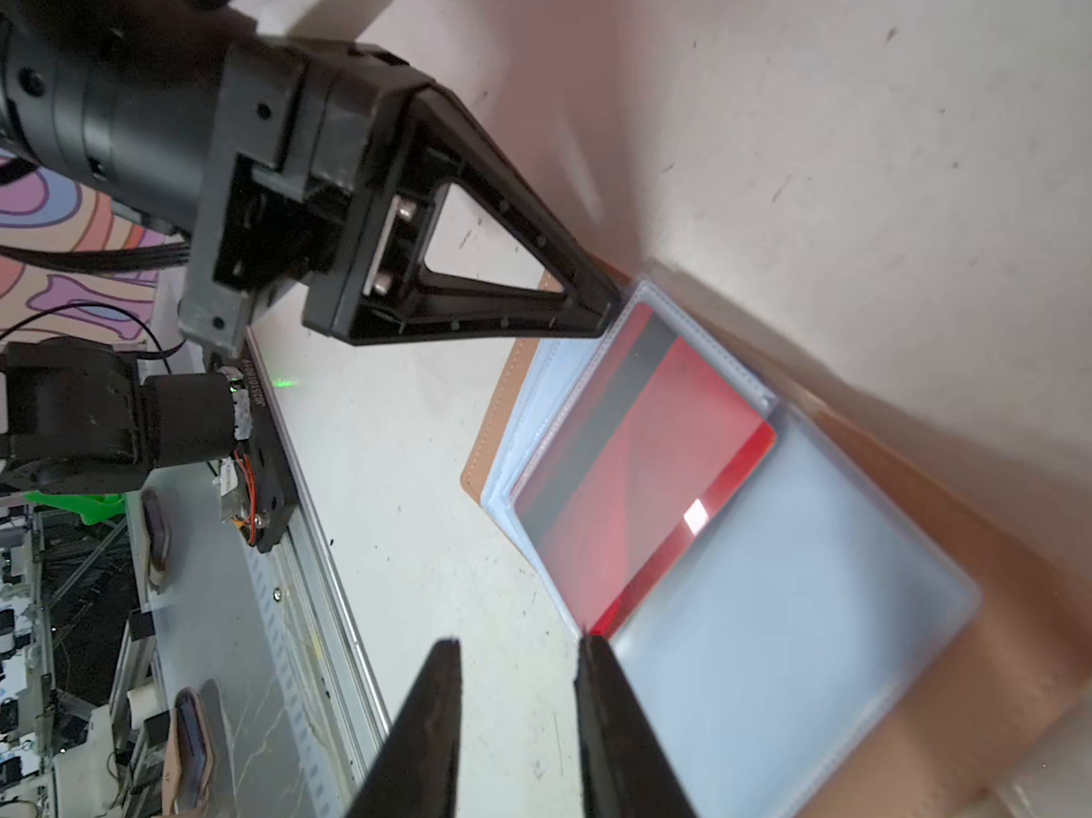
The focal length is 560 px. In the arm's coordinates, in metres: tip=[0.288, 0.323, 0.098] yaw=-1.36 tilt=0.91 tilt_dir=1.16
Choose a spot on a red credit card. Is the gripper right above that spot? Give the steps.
Red credit card: pixel (662, 440)
Where the gripper would land: (713, 560)
Error right in the image ≈ -0.015 m
Error up in the image ≈ 0.028 m
Image right, in the arm's axes = (cos(yaw), sin(yaw)) = (cos(-1.36), sin(-1.36)) = (0.209, -0.978)
Image up, in the arm's axes = (-sin(yaw), cos(yaw)) = (0.978, 0.209)
Move = error right × image right + error up × image up = -0.015 × (0.209, -0.978) + 0.028 × (0.978, 0.209) = (0.024, 0.021) m
Goal = tip + move = (0.288, 0.323) + (0.024, 0.021) = (0.312, 0.344) m
Length of the move = √(0.024² + 0.021²) = 0.032 m
Lined up (within 0.02 m)? 0.032 ≥ 0.02, so no
